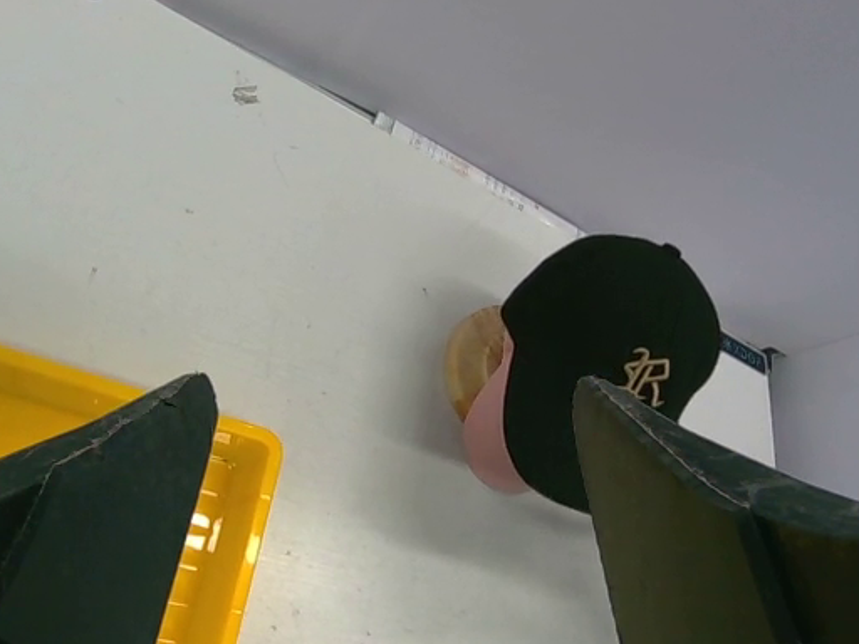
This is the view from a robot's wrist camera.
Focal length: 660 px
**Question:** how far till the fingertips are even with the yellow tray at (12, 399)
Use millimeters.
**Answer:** ~162 millimeters

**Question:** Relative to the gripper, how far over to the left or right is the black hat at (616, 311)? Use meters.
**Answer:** right 0.160 meters

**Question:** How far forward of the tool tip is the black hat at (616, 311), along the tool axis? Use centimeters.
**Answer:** ~24.7 centimeters

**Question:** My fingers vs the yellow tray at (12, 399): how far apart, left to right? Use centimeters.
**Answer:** left 27.9 centimeters

